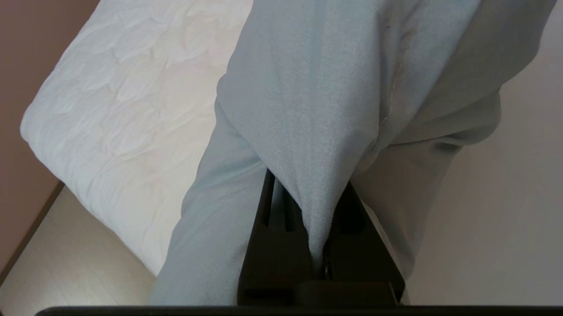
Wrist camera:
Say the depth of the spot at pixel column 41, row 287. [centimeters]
That's 164.0 cm.
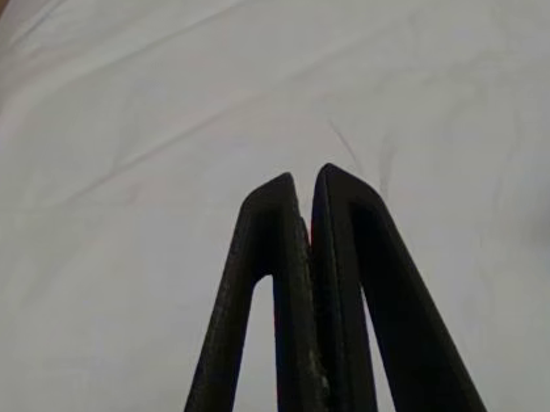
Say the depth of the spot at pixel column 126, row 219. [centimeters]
That's 47.6 cm.
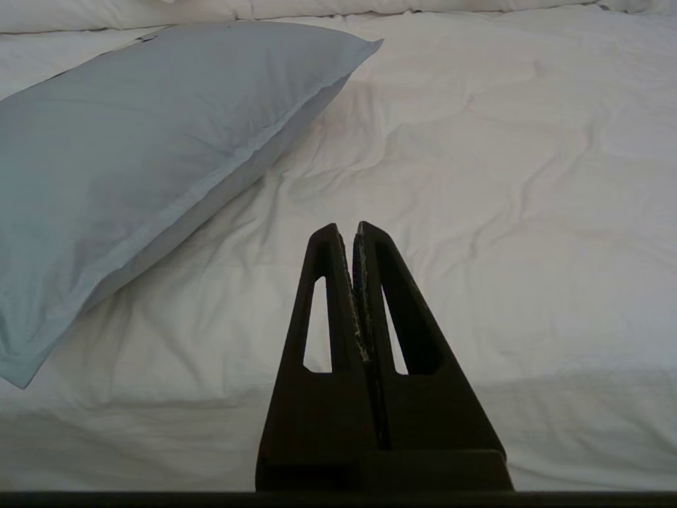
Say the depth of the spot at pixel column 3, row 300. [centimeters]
That's 28.1 cm.
